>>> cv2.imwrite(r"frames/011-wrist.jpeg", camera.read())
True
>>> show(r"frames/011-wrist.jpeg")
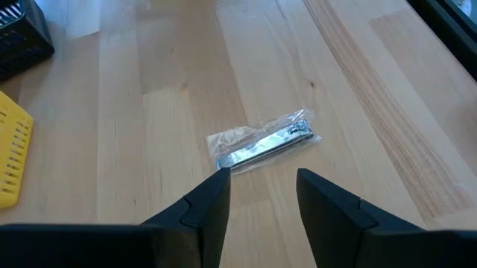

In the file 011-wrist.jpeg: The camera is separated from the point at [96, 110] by 9.5 inches.
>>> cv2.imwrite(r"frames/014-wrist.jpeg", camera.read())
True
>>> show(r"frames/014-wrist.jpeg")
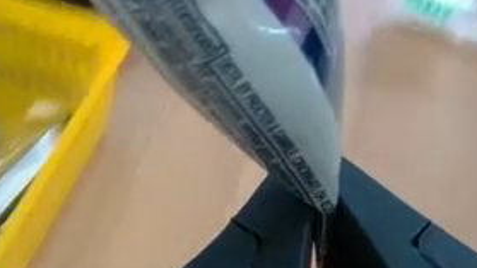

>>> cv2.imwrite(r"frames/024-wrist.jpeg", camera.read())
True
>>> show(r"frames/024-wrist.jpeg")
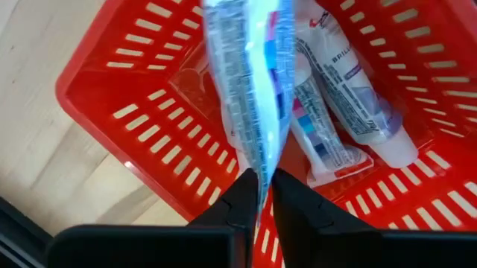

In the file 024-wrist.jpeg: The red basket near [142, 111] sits 4.5 inches from the camera.
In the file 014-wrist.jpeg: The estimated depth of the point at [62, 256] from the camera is 9.0 inches.
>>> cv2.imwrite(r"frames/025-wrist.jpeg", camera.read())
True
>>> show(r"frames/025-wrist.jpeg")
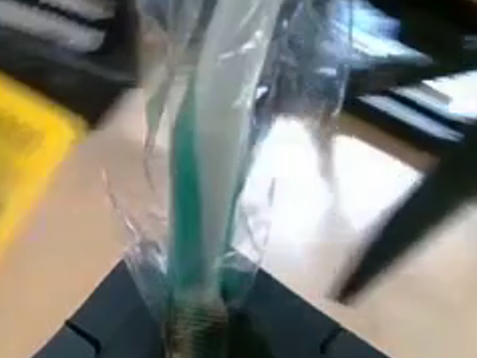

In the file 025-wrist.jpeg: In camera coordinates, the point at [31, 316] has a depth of 10.6 inches.
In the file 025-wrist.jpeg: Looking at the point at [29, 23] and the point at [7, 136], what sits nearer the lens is the point at [7, 136].
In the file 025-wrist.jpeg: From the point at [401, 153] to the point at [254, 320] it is 20.6 inches.
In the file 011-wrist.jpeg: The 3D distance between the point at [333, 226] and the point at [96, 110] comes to 9.7 inches.
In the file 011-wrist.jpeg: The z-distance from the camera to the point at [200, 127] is 8.4 inches.
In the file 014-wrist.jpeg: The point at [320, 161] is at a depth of 3.1 inches.
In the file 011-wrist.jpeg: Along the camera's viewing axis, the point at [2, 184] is 7.7 inches out.
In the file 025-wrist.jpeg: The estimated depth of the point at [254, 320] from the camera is 3.1 inches.
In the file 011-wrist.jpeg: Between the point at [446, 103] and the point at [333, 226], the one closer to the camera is the point at [333, 226].
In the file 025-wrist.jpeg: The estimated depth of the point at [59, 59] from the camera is 13.2 inches.
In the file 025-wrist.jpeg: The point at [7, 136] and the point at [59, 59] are 2.5 inches apart.
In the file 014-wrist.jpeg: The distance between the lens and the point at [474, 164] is 10.5 inches.
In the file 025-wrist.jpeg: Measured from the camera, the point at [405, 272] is 17.5 inches away.
